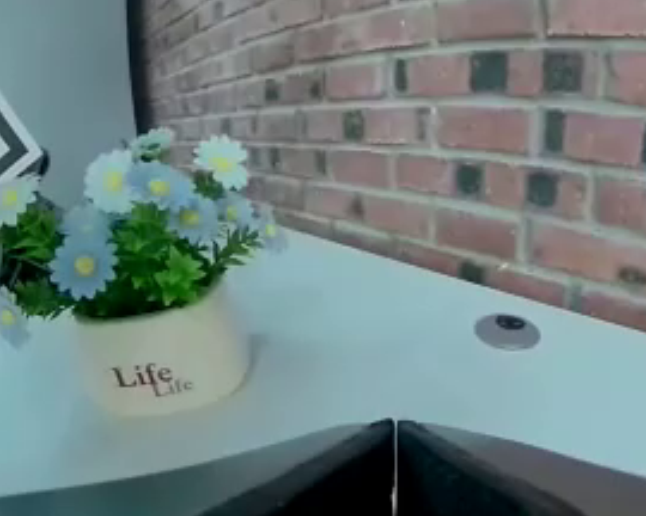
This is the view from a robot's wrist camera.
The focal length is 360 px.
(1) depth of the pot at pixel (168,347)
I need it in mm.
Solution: 237
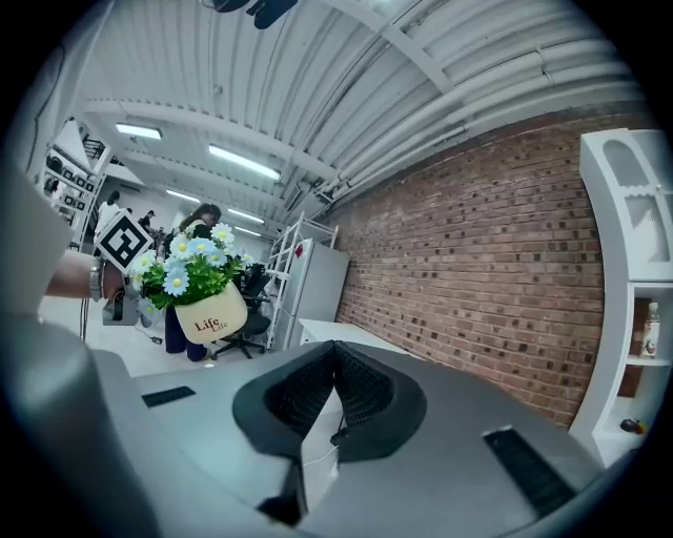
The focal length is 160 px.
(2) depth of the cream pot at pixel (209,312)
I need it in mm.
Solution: 221
